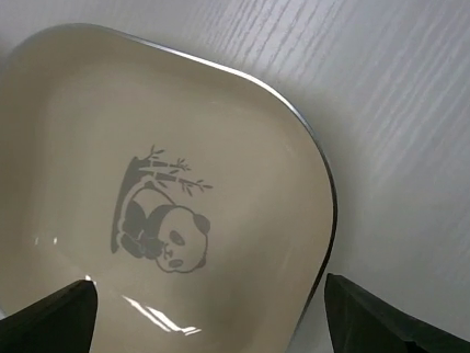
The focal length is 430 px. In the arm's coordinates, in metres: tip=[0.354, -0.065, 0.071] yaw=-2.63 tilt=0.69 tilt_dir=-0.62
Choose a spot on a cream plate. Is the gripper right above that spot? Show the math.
Cream plate: pixel (158, 240)
Where the gripper would land: (246, 250)
Error right in the picture: about -0.042 m
Error up in the picture: about 0.002 m
Picture right, in the arm's axes = (cos(yaw), sin(yaw)) = (cos(-2.63), sin(-2.63)) = (-0.872, -0.490)
Picture up, in the arm's axes = (-sin(yaw), cos(yaw)) = (0.490, -0.872)
Move = error right * picture right + error up * picture up = -0.042 * (-0.872, -0.490) + 0.002 * (0.490, -0.872) = (0.038, 0.019) m
Goal = tip + move = (0.354, -0.065) + (0.038, 0.019) = (0.392, -0.046) m
Distance to move = sqrt(0.038^2 + 0.019^2) = 0.042 m
Lined up (within 0.02 m)? 0.042 >= 0.02, so no
